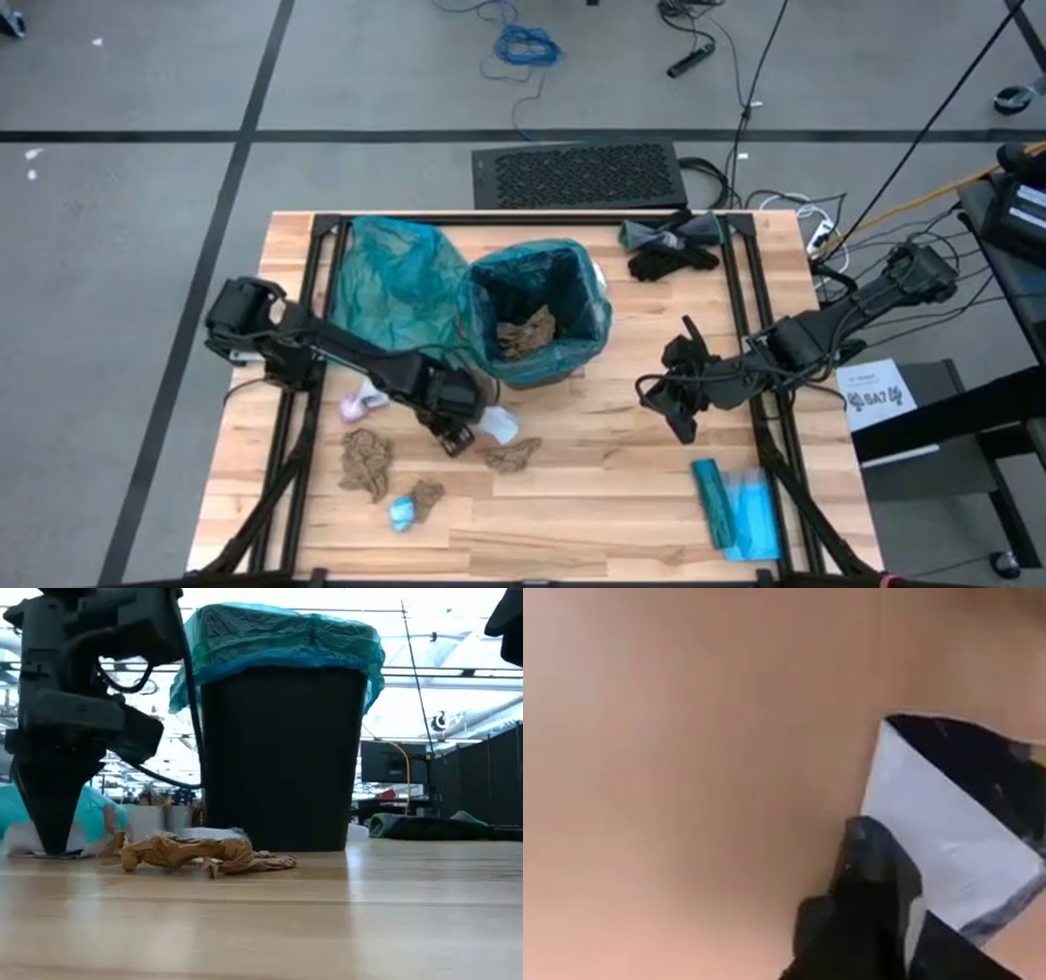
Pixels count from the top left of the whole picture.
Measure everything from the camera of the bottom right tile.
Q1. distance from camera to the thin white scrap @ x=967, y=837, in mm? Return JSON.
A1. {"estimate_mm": 95}

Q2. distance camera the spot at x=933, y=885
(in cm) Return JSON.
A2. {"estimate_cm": 9.8}

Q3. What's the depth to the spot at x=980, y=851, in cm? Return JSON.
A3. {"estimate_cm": 9.6}

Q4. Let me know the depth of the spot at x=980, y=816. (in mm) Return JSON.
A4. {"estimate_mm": 94}

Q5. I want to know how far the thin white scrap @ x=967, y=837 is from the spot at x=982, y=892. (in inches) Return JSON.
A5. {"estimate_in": 0.4}

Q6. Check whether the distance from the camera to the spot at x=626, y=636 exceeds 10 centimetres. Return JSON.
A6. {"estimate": false}

